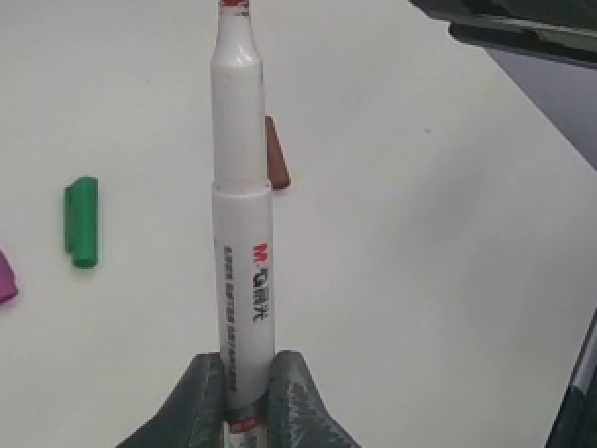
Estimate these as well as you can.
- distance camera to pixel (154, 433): 0.102 metres
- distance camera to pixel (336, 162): 0.451 metres
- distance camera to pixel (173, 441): 0.099 metres
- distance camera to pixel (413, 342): 0.415 metres
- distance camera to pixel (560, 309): 0.506 metres
